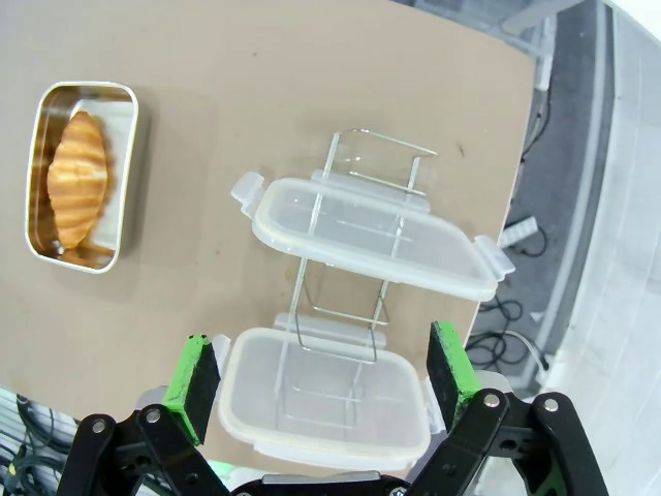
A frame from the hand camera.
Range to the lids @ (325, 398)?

32.1 centimeters

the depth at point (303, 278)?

39.6 centimeters

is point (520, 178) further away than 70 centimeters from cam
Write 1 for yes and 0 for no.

1

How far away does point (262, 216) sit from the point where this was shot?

24.4 centimeters

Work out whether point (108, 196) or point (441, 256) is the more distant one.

point (108, 196)

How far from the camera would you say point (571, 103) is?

124.6 centimeters

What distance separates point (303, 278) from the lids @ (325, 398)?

13.0 centimeters

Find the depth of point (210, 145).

35.9 centimeters

